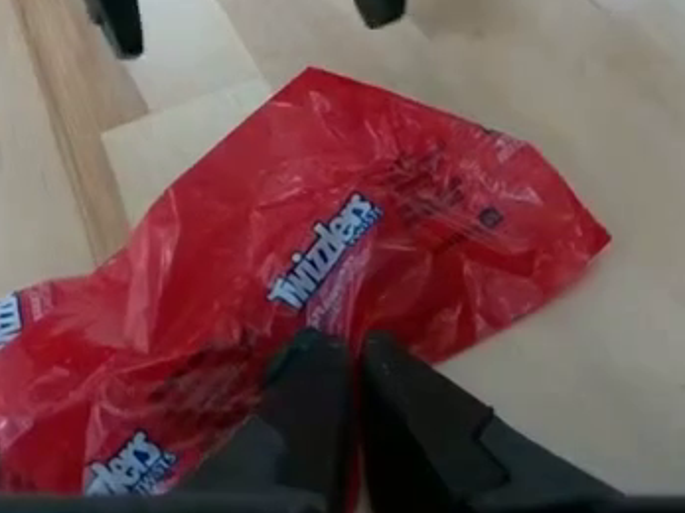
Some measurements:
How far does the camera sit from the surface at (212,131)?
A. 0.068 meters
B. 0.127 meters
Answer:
B
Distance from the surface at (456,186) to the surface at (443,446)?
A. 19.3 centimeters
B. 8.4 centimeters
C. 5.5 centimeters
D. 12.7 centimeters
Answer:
C
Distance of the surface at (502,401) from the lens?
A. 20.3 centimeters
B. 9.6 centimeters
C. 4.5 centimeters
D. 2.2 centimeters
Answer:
B
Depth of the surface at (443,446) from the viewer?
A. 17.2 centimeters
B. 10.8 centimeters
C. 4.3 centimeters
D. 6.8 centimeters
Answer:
D
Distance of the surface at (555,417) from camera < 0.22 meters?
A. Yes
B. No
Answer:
A
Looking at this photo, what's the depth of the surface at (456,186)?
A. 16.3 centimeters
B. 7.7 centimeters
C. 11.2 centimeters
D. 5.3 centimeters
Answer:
C
